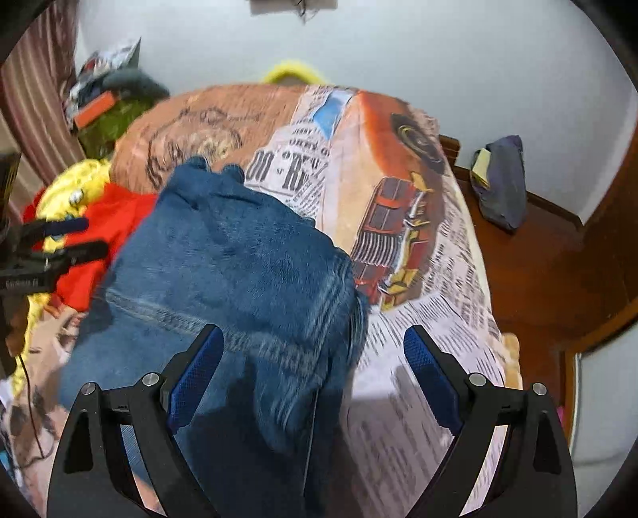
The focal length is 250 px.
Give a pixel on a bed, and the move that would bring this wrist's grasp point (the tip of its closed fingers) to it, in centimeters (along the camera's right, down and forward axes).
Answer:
(431, 279), offset (14.4, -1.8, 14.4)

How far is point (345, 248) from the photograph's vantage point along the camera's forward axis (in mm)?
291

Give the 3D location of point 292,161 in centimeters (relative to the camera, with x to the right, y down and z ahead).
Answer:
(-2.7, -14.9, 33.6)

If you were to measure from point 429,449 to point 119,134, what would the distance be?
1.758 metres

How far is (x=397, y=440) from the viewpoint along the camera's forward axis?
0.144 m

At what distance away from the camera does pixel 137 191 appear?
0.415 metres

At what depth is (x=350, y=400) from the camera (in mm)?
173

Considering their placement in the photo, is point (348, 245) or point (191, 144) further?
point (191, 144)

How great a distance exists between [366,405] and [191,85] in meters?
1.668

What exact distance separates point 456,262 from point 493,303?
700 mm

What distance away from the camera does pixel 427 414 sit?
0.153 m

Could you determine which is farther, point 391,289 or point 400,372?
point 391,289

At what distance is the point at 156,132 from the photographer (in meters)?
0.405

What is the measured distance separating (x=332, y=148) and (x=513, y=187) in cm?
105.8

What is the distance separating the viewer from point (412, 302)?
0.245 metres

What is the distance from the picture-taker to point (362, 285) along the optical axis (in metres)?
0.258

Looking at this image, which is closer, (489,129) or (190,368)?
(190,368)

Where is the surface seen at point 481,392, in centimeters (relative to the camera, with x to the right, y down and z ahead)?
(5.5, 4.2, 5.7)
